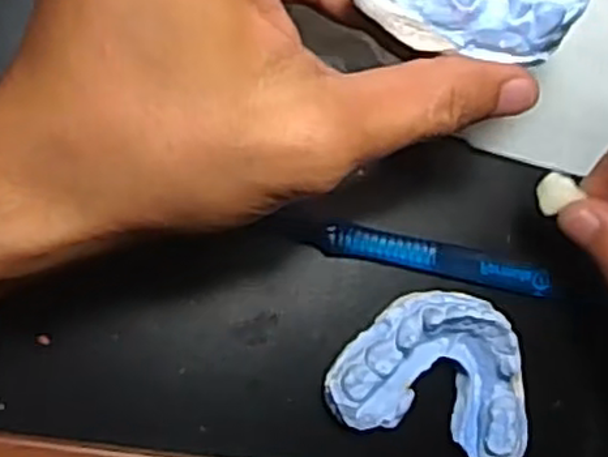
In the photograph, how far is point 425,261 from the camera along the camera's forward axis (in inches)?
11.34

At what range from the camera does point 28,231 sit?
199 mm

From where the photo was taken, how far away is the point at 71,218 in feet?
0.653

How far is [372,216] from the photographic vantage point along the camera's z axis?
0.295 metres

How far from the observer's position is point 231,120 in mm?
189

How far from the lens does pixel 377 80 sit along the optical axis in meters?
0.205

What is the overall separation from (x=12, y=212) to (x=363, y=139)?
79mm

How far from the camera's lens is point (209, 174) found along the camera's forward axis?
0.633 feet

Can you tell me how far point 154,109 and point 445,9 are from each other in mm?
73

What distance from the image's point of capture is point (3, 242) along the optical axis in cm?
19.9

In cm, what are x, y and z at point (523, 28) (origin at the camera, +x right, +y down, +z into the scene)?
(5.5, -5.0, 21.1)

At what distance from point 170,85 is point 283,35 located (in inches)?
1.10

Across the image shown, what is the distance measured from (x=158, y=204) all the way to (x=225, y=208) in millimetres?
15

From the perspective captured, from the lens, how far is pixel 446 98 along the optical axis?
0.207m

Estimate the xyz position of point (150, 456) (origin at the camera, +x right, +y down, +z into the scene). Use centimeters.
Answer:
(-4.8, 7.3, 27.6)

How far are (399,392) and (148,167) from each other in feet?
0.417

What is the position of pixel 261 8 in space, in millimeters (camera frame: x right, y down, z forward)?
(-9, -47, 190)
